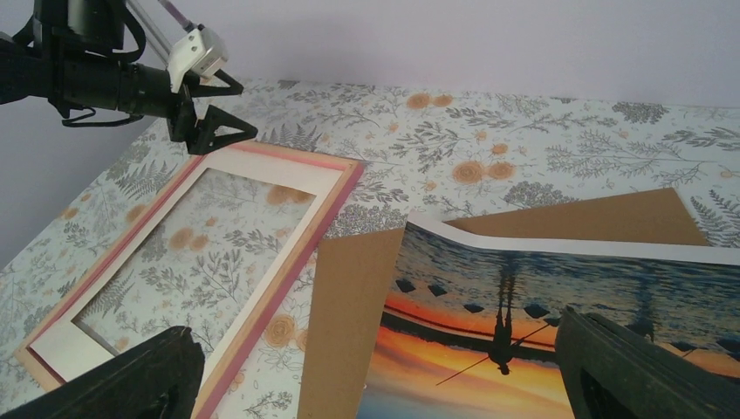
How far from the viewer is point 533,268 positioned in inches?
15.16

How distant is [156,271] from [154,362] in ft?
1.818

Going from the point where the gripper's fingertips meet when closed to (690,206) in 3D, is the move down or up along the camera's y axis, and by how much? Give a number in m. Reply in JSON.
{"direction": "up", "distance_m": 0.041}

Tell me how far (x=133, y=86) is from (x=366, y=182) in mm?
300

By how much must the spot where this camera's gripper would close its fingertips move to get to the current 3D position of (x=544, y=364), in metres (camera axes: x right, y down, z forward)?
(0.152, 0.101, 0.235)

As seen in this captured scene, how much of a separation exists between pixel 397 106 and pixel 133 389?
23.24 inches

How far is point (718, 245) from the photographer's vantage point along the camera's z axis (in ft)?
1.150

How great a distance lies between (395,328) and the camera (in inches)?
14.30

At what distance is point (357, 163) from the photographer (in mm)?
546

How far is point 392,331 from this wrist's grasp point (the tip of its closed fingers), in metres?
0.278

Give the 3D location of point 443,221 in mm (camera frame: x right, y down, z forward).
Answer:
(87, 10, 451)

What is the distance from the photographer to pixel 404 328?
1.200 feet

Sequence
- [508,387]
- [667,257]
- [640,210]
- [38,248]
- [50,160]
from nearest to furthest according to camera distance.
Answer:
[508,387] → [667,257] → [640,210] → [38,248] → [50,160]

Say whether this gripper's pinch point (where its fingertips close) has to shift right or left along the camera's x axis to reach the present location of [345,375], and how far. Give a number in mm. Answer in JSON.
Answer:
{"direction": "left", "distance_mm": 29}

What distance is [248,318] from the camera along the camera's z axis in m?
0.441

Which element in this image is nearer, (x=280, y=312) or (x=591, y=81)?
(x=280, y=312)

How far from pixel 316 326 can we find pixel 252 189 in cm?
27.6

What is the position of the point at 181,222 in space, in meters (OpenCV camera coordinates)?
(-0.310, 0.015, 0.606)

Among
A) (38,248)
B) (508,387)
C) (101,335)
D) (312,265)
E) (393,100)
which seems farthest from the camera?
(38,248)

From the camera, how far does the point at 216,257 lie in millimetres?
534

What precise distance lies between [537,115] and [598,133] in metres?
0.080

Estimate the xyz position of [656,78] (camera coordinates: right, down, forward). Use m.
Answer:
(0.342, -0.161, 0.444)

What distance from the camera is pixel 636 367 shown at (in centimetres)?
6.6

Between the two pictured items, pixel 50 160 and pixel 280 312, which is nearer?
pixel 280 312

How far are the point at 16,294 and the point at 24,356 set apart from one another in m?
0.158

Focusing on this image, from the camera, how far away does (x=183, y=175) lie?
0.662 m
